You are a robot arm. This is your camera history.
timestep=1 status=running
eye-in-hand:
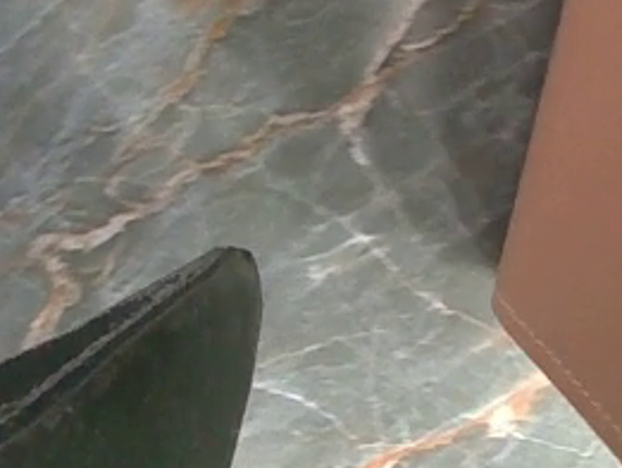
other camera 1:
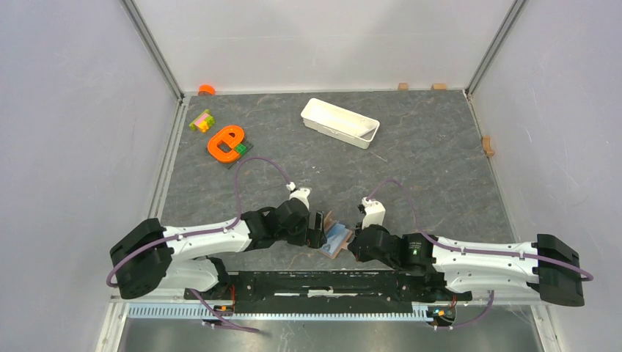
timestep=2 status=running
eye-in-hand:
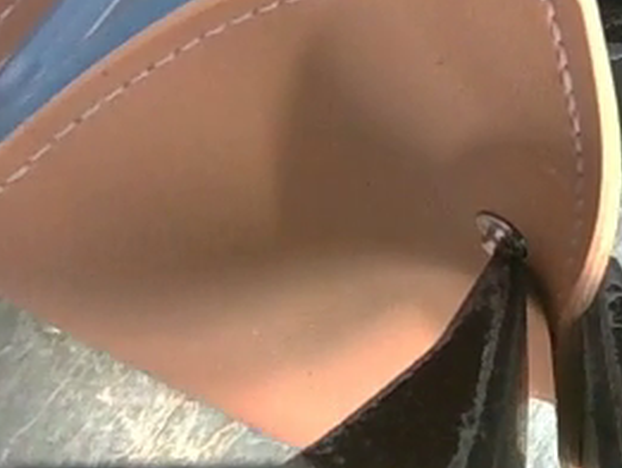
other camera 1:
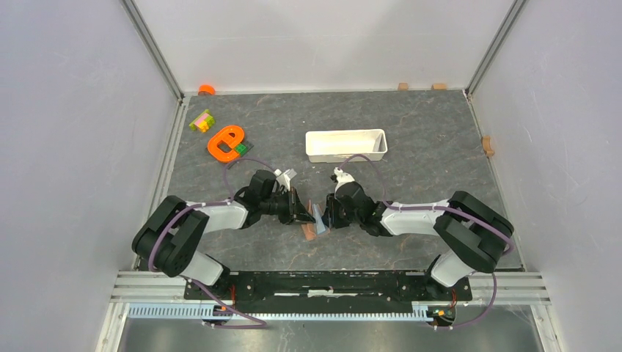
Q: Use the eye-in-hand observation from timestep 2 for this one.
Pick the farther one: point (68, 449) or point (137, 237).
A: point (68, 449)
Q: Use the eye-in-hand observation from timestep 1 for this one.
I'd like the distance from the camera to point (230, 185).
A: approximately 16.6 centimeters
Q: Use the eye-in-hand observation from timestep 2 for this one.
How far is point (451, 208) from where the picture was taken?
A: approximately 12.4 centimeters
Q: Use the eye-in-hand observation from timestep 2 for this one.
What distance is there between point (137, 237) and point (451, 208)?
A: approximately 3.6 centimeters
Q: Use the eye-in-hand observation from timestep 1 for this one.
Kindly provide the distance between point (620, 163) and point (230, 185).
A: approximately 6.0 centimeters
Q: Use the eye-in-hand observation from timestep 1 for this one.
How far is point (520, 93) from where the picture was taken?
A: approximately 16.9 centimeters
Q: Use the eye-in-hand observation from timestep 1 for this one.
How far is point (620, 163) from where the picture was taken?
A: approximately 14.2 centimeters
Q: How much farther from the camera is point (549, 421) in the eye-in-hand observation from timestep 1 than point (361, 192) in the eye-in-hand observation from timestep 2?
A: 6.9 centimeters
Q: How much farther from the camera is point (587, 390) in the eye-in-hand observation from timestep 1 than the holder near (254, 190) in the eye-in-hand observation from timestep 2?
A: 2.4 centimeters
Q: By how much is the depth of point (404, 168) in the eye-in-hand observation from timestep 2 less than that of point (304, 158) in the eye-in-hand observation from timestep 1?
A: 4.6 centimeters
